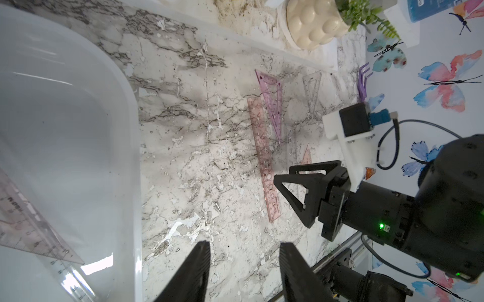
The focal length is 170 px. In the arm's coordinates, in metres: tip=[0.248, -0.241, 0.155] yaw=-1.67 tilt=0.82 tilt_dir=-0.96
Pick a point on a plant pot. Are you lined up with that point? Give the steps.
Plant pot: at (315, 21)
Going straight down, the gripper lands at: (170, 201)
Error right in the picture: about 0.199 m
Error up in the picture: about 0.258 m
Picture right, in the arm's axes = (cos(yaw), sin(yaw)) = (cos(-1.67), sin(-1.67)) = (-0.099, -0.995)
Picture up, in the arm's axes = (-sin(yaw), cos(yaw)) = (0.995, -0.099)
Move = error right * picture right + error up * picture up = 0.199 * (-0.099, -0.995) + 0.258 * (0.995, -0.099) = (0.237, -0.224) m
New position = tip + move = (0.248, -0.241) + (0.237, -0.224) = (0.485, -0.465) m
Distance to move = sqrt(0.237^2 + (-0.224)^2) = 0.326 m
Lined up (within 0.02 m)? 0.326 >= 0.02, so no
